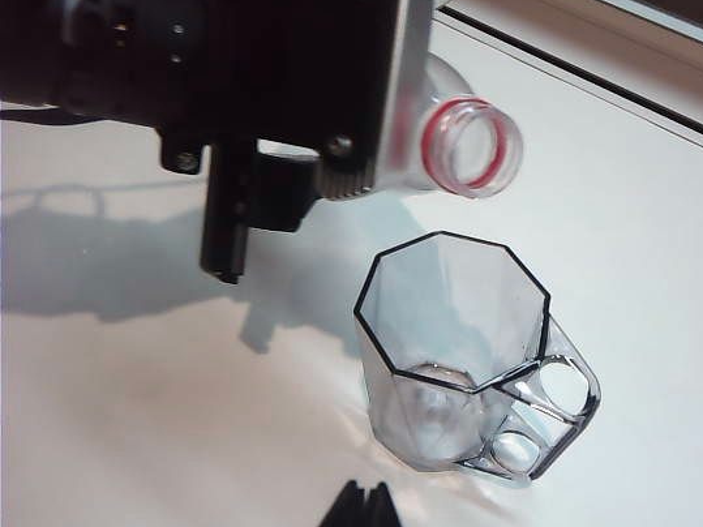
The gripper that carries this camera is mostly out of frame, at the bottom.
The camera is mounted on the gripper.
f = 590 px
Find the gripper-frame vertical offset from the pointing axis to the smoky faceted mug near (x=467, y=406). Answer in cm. 8.9 down
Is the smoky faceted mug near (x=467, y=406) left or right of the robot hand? right
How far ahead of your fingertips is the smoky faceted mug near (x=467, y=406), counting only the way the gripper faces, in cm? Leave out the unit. 11.6
